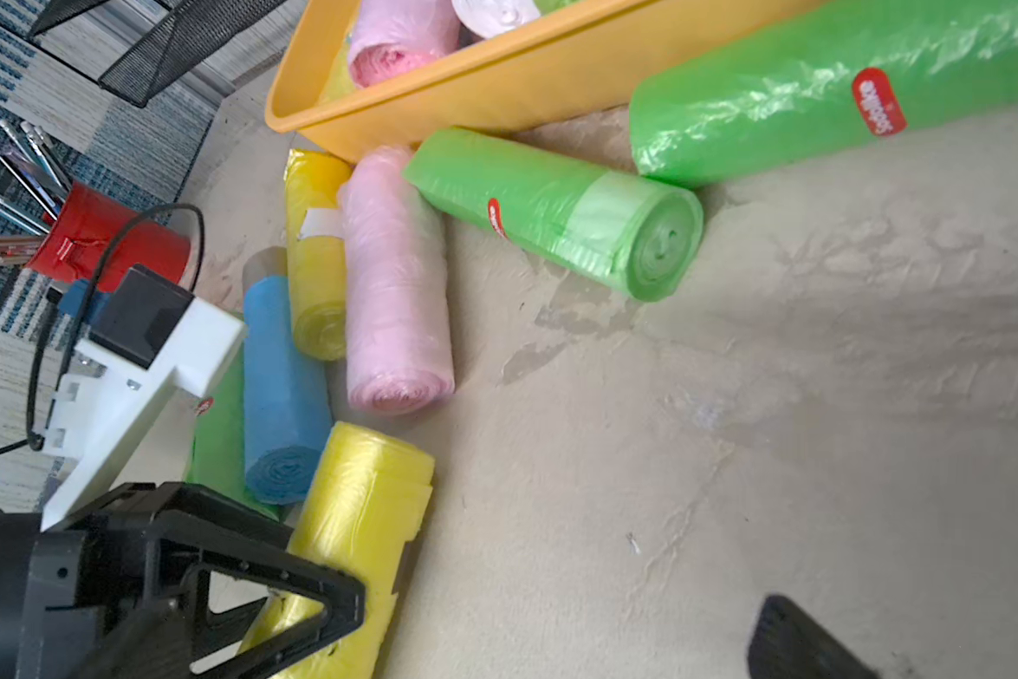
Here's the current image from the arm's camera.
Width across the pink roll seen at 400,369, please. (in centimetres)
5.0cm

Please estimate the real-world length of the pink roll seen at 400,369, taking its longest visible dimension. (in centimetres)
13.8cm

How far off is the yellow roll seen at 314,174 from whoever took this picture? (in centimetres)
38.5cm

